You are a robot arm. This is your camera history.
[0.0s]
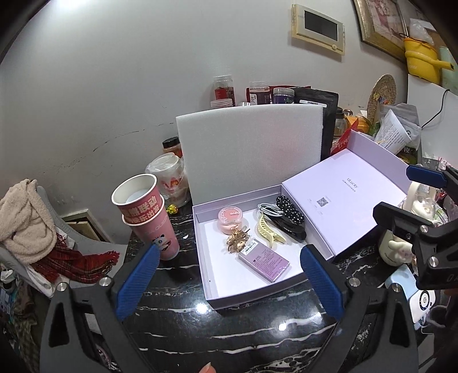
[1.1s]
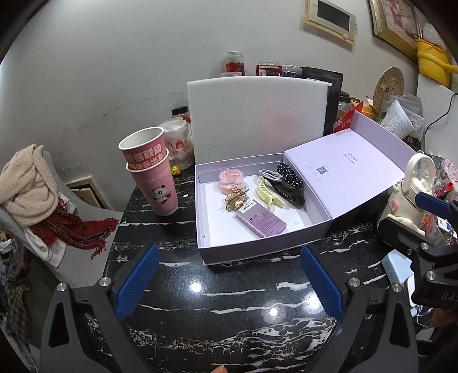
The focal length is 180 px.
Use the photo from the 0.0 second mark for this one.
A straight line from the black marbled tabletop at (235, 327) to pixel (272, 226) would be 9.2 inches long.
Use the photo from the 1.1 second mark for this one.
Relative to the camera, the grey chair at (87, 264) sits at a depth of 21.5 inches.
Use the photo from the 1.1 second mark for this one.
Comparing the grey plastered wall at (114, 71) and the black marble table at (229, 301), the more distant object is the grey plastered wall.
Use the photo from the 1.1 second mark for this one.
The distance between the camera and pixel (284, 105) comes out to 14.2 inches.
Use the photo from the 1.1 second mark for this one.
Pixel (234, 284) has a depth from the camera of 10.0 inches.
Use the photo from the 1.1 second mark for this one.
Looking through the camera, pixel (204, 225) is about 13.4 inches away.
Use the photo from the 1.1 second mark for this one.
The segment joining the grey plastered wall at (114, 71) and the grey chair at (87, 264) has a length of 31.5 inches.
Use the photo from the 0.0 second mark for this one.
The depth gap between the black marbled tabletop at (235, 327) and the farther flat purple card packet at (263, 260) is 3.1 inches.
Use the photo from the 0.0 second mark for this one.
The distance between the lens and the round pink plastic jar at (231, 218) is 14.9 inches.
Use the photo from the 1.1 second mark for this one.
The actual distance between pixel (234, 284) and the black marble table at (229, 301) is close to 1.2 inches.
